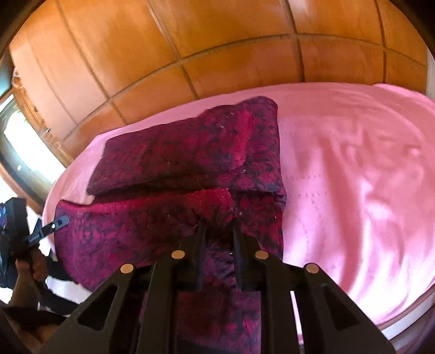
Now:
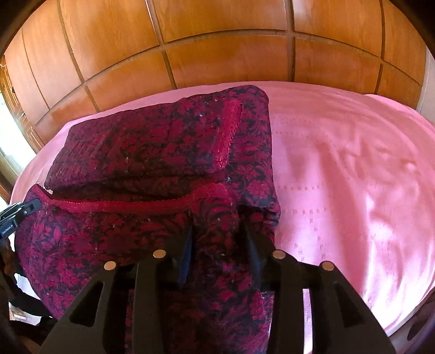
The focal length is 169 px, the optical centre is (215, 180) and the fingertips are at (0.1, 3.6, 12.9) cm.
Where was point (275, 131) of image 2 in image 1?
[285, 133]
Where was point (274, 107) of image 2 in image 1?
[283, 111]
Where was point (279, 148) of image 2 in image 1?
[287, 146]
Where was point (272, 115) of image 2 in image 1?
[281, 118]
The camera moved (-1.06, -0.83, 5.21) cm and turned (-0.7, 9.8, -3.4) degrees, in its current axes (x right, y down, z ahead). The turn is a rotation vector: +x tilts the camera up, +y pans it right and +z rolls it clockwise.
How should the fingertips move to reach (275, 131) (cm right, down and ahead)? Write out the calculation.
In image 1: (285, 133)
Lens distortion: too large to triangulate
Estimated depth ~ 23.2 cm
Right of the camera ~ 8.9 cm
Down from the camera ~ -7.3 cm
Offset = (right, down, depth) - fingertips = (8.9, -7.3, 23.2) - (0.1, 3.6, 12.9) = (8.8, -10.9, 10.3) cm
Between the fingers? no
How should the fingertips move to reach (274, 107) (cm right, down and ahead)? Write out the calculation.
In image 1: (283, 111)
Lens distortion: too large to triangulate
Estimated depth ~ 28.5 cm
Right of the camera ~ 11.1 cm
Down from the camera ~ -13.8 cm
Offset = (right, down, depth) - fingertips = (11.1, -13.8, 28.5) - (0.1, 3.6, 12.9) = (11.0, -17.4, 15.6) cm
Between the fingers? no
